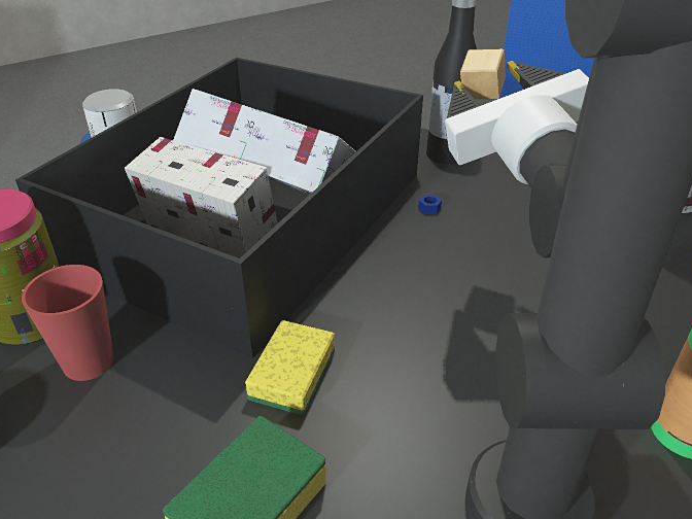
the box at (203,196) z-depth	0.690 m
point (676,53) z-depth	0.261 m
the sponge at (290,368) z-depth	0.581 m
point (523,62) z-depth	2.412 m
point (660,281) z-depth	0.721 m
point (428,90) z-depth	2.837 m
